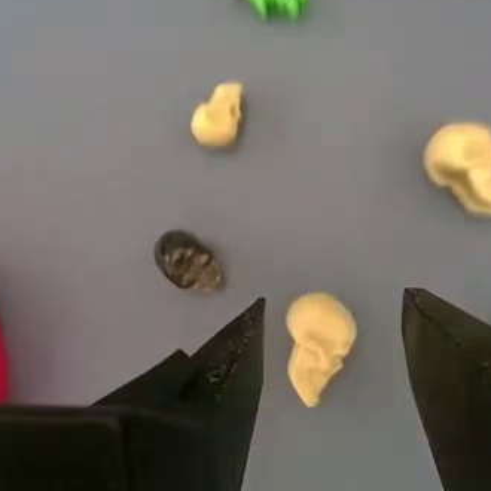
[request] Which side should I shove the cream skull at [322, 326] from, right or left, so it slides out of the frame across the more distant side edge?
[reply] right
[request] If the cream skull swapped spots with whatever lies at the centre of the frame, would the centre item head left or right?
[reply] right
